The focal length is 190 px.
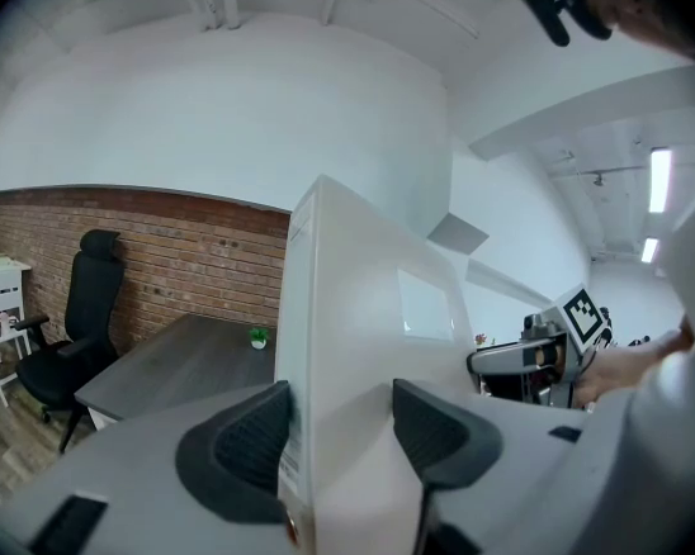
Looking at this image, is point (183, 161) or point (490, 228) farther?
point (490, 228)

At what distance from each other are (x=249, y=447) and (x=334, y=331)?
62 mm

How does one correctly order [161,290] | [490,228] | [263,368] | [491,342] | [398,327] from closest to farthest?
[398,327] → [263,368] → [161,290] → [490,228] → [491,342]

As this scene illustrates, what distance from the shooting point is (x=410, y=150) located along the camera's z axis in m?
1.081

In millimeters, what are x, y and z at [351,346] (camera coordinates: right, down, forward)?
(2, 36, 95)

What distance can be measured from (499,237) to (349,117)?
56.01 inches

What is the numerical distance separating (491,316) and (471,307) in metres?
0.344

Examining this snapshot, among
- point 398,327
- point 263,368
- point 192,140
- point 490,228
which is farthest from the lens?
point 490,228

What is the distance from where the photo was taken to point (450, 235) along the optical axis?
1.081 m

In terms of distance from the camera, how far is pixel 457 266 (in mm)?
1192

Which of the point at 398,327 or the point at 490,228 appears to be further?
the point at 490,228

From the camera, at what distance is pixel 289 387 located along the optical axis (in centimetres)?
8.4

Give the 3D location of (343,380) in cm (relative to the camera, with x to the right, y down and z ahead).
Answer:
(-0.2, 5.0, 8.5)

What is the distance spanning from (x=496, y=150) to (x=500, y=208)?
0.492 meters

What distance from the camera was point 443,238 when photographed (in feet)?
3.636

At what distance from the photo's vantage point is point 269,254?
103.8 cm

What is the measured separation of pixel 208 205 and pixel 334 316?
47.18 inches

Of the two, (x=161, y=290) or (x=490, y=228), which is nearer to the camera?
(x=161, y=290)

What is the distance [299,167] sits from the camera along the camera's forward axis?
911 millimetres

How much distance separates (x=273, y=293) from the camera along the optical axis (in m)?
1.063

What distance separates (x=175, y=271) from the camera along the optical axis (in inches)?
34.46

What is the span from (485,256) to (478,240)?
305 millimetres

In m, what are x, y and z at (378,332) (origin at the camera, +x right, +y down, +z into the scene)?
(0.018, 0.031, 0.105)
